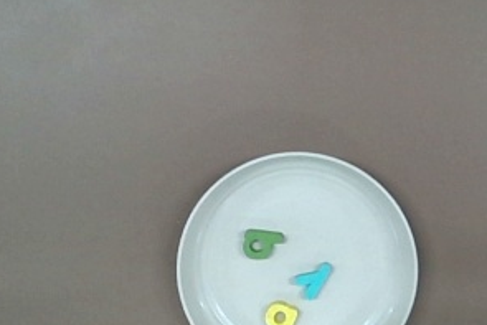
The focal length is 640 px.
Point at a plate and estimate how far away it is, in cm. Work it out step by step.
Pixel: (299, 306)
Endpoints: (177, 269), (416, 269)
Size in the image = 416 - 177 = 239 px
Actual size ≈ 19.8 cm
Distance from the camera = focal length · actual size / size in the image = 640 · 19.8 / 239 = 53.0 cm
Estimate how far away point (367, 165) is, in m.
0.541
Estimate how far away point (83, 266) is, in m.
0.556
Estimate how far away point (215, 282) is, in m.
0.545
